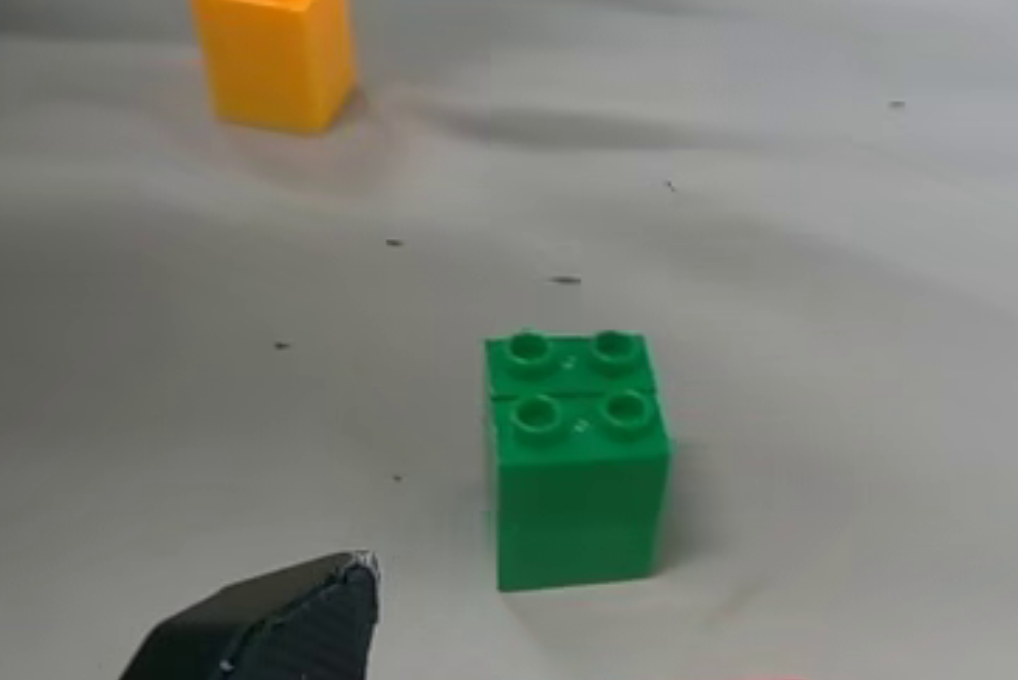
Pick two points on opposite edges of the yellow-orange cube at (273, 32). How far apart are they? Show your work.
Physical size ≈ 3.9 cm
Edge pixels: (199, 40), (351, 24)
Apparent size = √((351 − 199)² + (40 − 24)²) = 153 px
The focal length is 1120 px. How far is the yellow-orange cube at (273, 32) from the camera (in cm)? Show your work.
Depth = focal length × physical size ÷ apparent size = 1120 × 3.9 ÷ 153 = 28.5 cm
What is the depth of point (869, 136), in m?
0.317
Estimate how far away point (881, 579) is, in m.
0.213
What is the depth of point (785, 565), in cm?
21.3
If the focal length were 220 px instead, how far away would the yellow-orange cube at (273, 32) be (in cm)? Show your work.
Depth = focal length × physical size ÷ apparent size = 220 × 3.9 ÷ 153 = 5.6 cm
